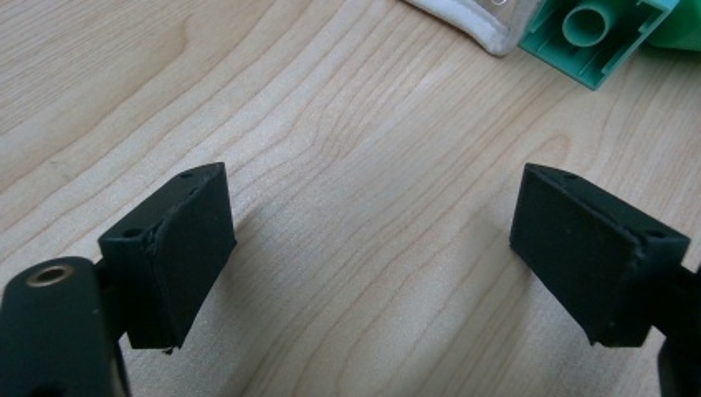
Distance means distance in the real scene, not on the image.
What's the distance between the spot at (308,111) and the spot at (412,65)? Reply in plain English.
Answer: That's roughly 1.6 inches.
Depth to the spot at (285,278), please. Reply in plain English.
Answer: It's about 3.8 inches away.
distance from camera to the spot at (308,111)? Reply in plain English.
Answer: About 4.7 inches from the camera.
Please estimate how far the spot at (686,227) lies from the spot at (182,363). Reply in plain English.
Answer: Best guess: 5.7 inches.
How far does the camera sit from the spot at (534,19)? Reply in plain English.
Answer: 4.7 inches or so.
hey which is further back, the spot at (182,363) or the spot at (412,65)
Reply in plain English.
Answer: The spot at (412,65) is deeper.
Any idea how far the spot at (534,19) is from the spot at (536,242)? Reply in plain English.
Answer: Around 3.2 inches.
